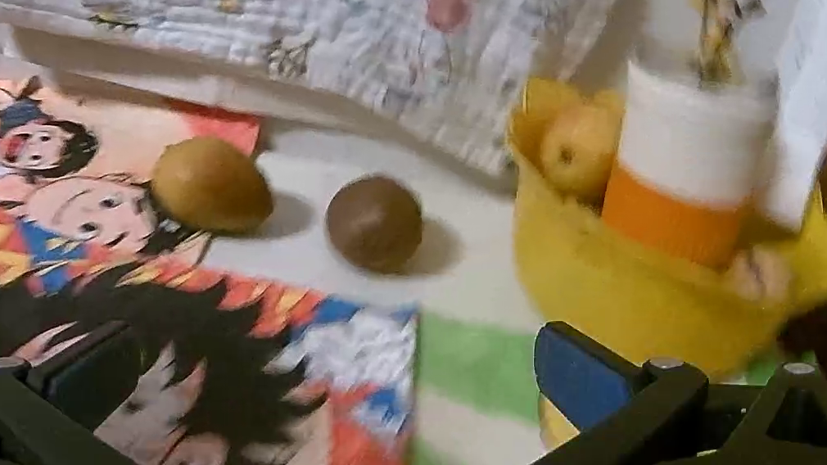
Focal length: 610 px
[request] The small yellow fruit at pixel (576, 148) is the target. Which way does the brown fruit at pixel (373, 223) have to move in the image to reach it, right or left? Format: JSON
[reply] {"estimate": "right"}
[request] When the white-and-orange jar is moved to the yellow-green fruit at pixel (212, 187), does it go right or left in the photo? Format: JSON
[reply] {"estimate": "left"}
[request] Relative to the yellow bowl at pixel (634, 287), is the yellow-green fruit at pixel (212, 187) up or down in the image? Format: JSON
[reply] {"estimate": "up"}
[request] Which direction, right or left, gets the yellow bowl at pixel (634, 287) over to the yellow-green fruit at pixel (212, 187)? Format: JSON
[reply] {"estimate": "left"}
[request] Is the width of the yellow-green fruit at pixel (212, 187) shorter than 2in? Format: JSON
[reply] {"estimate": false}
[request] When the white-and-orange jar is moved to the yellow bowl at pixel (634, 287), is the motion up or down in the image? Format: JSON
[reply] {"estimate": "down"}
